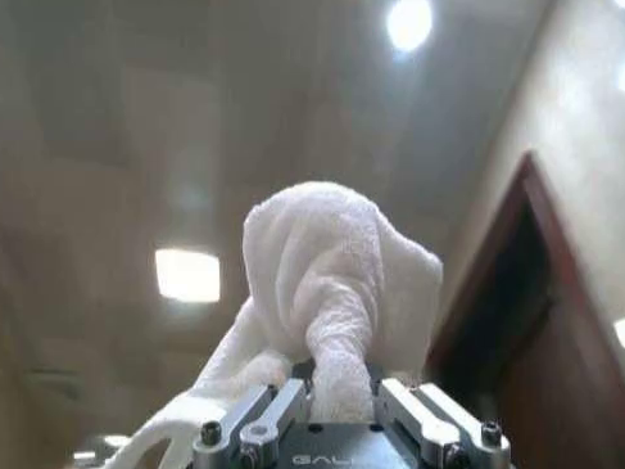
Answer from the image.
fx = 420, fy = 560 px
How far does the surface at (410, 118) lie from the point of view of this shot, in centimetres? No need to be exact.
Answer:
123
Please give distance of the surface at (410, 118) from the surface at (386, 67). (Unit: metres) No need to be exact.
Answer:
0.15
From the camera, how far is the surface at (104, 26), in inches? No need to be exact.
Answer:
43
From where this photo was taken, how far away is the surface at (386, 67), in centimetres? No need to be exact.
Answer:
115
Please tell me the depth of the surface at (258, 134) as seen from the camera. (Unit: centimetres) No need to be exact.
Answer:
126
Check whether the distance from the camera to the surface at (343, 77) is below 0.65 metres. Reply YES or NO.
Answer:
NO
